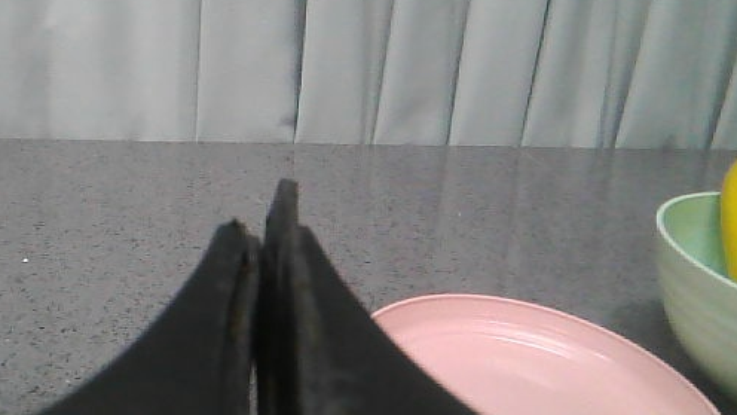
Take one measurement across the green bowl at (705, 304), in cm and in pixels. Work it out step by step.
Physical size ≈ 12.6 cm
Opposite edges: (685, 194), (721, 387)
Size in pixels = √((721 − 685)² + (387 − 194)²) = 196 px
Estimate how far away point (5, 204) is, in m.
0.627
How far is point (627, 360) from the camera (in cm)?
43.2
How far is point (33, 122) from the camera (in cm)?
79.0
